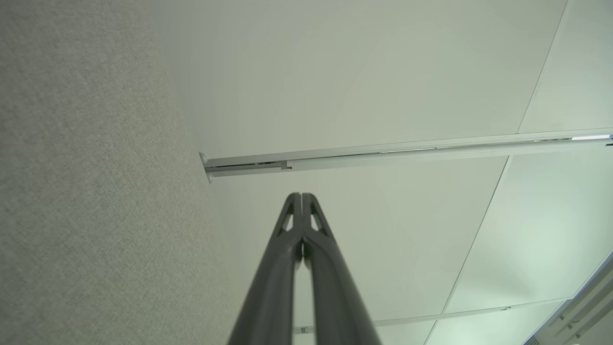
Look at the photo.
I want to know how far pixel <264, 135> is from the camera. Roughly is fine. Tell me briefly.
About 57 cm.
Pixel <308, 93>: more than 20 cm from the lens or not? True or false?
True
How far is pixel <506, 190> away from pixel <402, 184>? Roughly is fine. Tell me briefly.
Straight line: 34 cm.
